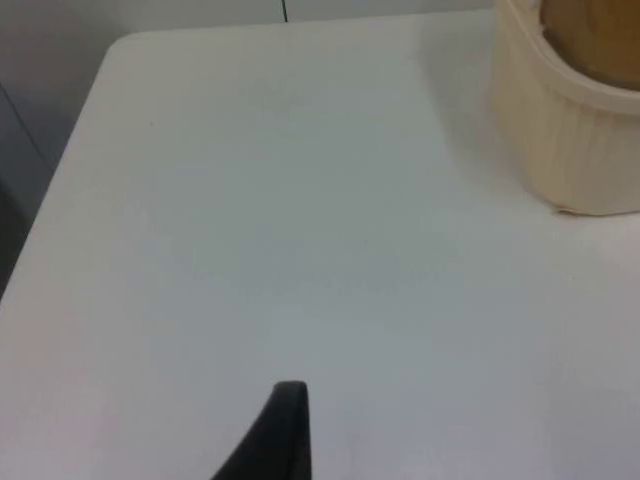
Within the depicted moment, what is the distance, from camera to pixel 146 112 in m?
0.655

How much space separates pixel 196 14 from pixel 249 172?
11.15 inches

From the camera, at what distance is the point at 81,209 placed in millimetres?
563

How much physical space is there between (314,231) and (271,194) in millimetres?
62

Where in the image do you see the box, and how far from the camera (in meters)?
(567, 119), 0.460 meters

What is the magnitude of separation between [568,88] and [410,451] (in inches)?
10.67

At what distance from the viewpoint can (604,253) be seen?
1.588ft

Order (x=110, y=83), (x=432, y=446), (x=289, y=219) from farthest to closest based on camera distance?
(x=110, y=83), (x=289, y=219), (x=432, y=446)

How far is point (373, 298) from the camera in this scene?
0.470 meters

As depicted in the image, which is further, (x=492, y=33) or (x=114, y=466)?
(x=492, y=33)

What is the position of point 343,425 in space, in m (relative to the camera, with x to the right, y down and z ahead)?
(0.015, 0.121, 0.404)

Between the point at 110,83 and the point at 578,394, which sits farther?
the point at 110,83

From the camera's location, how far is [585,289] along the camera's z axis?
0.462m

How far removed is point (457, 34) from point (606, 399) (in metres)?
0.456

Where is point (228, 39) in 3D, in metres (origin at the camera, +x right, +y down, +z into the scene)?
(-0.108, -0.237, 0.741)

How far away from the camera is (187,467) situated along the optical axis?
15.47 inches

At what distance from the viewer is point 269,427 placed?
0.406 ft

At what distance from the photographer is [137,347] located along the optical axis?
457 mm
